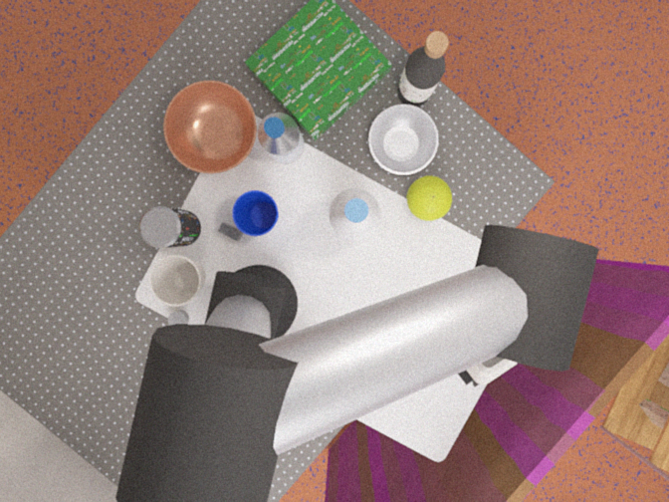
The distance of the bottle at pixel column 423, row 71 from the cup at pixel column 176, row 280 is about 56 cm.
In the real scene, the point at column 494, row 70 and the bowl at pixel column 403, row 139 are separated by 111 cm, point to point.
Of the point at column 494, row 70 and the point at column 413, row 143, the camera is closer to the point at column 413, row 143.
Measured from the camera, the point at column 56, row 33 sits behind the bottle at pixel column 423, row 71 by 109 cm.
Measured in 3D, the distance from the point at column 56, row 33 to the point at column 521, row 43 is 168 cm.
